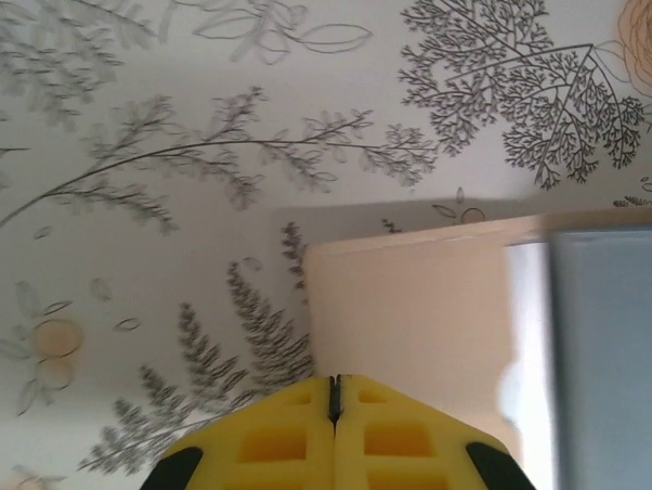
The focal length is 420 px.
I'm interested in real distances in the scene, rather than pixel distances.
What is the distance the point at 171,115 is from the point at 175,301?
2.08 inches

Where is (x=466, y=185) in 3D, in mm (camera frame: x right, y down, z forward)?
(43, -18, 129)

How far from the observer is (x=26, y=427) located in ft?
0.38

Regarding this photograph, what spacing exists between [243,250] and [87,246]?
0.04 meters

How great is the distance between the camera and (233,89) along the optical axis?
120 millimetres

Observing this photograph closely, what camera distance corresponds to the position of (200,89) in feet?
0.39

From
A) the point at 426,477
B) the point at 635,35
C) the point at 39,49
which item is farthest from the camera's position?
the point at 635,35

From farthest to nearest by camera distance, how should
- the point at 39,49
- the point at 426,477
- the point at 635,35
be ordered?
the point at 635,35
the point at 39,49
the point at 426,477

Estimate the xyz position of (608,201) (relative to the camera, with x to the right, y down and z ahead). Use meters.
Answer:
(0.091, -0.014, 0.134)

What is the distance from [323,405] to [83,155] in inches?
3.73

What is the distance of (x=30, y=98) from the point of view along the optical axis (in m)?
0.11

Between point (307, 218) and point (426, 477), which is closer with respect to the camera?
point (426, 477)

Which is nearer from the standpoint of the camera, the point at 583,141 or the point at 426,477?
the point at 426,477

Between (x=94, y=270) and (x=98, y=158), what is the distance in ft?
0.10

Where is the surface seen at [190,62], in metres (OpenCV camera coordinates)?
(-0.039, -0.052, 0.118)

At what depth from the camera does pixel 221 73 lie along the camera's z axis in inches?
4.71

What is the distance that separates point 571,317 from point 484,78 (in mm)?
78

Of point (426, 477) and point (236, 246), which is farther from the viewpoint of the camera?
point (236, 246)

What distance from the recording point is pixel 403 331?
121 mm

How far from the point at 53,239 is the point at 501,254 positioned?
0.419 ft

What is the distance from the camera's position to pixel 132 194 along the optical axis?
11.8 centimetres

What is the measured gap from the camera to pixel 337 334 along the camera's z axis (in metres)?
0.12

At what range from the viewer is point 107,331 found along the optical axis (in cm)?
11.8
